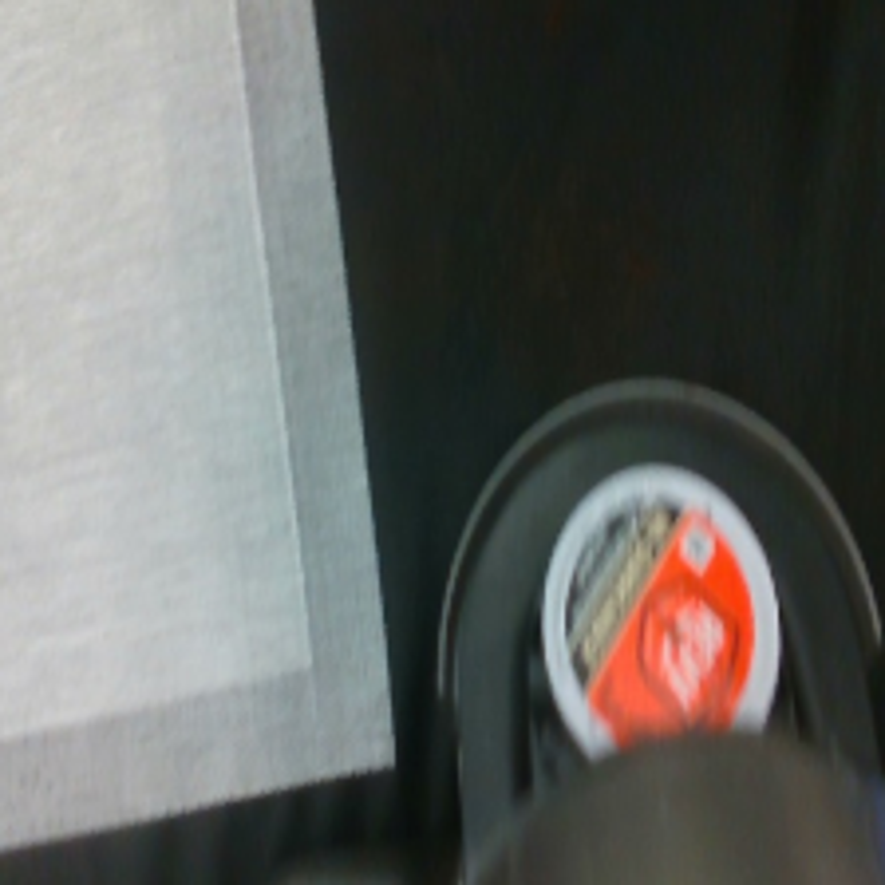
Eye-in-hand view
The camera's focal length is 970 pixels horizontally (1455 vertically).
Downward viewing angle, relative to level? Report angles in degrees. 84°
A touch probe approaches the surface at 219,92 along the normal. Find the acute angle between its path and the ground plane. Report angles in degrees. 90°
